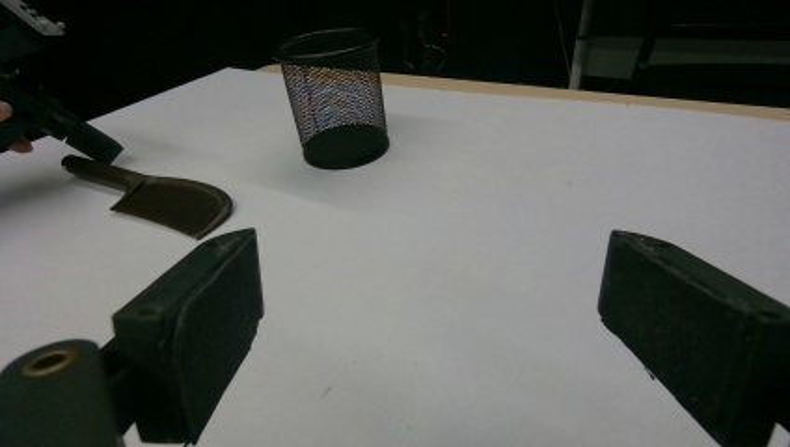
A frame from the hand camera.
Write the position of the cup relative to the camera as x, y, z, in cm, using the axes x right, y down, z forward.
[-5.0, -12.1, 30.1]
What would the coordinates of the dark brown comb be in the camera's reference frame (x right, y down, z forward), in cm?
[-16.7, -1.4, 32.6]
